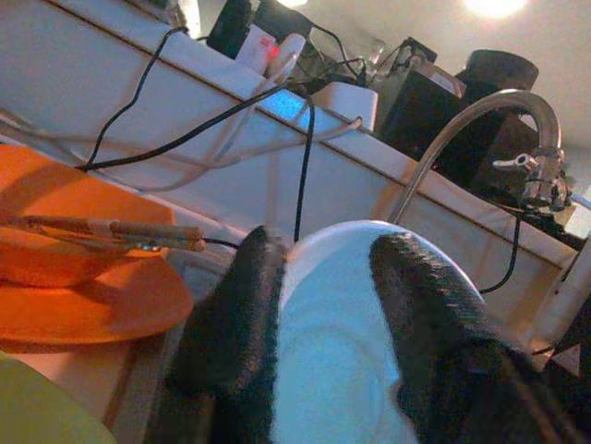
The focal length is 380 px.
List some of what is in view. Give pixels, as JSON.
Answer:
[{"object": "bowl", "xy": [338, 341]}]

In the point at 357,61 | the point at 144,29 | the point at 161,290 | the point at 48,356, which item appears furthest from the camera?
the point at 357,61

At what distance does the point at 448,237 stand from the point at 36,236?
0.561 metres

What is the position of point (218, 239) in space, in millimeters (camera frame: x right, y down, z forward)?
(-105, 17, 510)

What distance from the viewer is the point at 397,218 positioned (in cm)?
51.3

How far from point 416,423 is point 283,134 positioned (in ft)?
1.480

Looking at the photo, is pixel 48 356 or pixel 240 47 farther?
pixel 240 47

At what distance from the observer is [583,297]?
0.540 metres

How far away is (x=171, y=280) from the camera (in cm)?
34.9

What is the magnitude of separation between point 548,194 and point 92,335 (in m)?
0.381

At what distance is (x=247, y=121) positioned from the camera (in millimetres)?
470

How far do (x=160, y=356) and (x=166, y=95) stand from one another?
307mm

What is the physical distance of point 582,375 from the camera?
504 mm

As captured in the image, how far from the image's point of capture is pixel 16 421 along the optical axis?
0.530 ft

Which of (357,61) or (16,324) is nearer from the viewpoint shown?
(16,324)

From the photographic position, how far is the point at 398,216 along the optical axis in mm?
512

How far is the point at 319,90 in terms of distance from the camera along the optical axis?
481mm

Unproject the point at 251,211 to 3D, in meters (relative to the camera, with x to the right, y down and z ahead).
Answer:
(-0.060, -0.021, 0.516)
